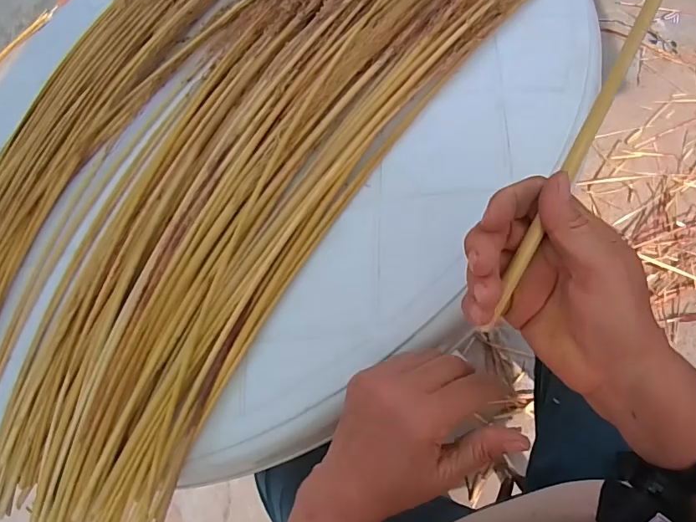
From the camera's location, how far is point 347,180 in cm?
39.2

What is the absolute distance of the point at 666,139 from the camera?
111.1 cm

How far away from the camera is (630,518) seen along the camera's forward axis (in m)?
0.232

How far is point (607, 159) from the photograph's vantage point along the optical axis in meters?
1.110

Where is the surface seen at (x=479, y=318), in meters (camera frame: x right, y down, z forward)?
(0.064, 0.028, 0.243)

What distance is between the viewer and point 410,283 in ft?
1.163

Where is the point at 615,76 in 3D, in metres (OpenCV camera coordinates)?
(0.131, -0.100, 0.226)

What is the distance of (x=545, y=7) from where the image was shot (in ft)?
1.405

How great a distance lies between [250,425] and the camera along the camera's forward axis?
347 mm

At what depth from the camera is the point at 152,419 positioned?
0.344 m

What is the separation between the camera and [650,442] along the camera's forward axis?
0.764 ft
